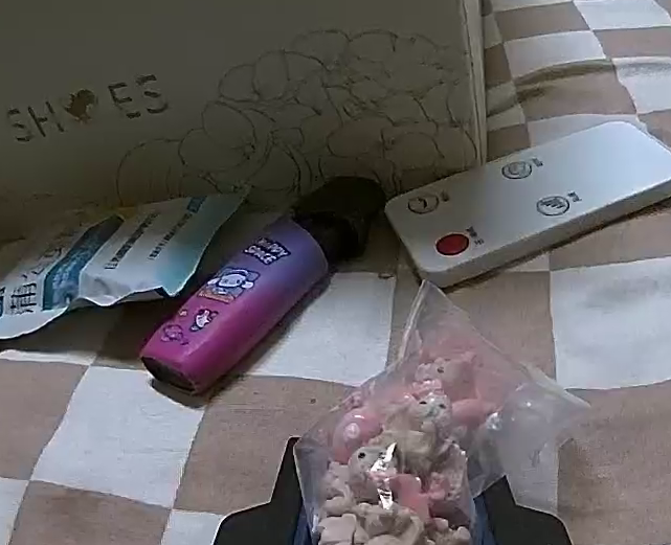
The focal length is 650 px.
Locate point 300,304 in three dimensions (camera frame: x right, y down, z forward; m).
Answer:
(-0.009, 0.008, 0.164)

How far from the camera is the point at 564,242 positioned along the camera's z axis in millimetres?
159

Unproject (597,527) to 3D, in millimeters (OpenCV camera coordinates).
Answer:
(45, 44, 99)

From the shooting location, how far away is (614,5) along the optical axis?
26.1 cm

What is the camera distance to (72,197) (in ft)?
0.718

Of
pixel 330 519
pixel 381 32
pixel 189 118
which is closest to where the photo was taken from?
pixel 330 519

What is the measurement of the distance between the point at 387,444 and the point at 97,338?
10.2 cm

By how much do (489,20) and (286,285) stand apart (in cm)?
18.7

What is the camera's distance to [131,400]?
0.491 feet

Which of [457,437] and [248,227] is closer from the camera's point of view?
[457,437]

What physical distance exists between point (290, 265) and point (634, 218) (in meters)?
0.092

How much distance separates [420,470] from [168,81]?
136 millimetres

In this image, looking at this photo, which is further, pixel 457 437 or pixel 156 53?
pixel 156 53

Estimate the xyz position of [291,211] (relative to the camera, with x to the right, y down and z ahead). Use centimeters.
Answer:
(-1.2, -1.7, 18.1)

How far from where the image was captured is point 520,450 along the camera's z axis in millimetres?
102

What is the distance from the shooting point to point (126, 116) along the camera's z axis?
0.191 metres

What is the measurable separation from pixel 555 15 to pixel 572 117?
0.092 meters

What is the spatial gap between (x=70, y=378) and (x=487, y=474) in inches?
4.47

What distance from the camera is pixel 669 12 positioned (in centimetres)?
24.8

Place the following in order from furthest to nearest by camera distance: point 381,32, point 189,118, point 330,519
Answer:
1. point 189,118
2. point 381,32
3. point 330,519

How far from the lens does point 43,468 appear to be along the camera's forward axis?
138 mm

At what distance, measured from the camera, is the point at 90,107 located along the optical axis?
0.191 metres

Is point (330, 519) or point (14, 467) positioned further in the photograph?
point (14, 467)
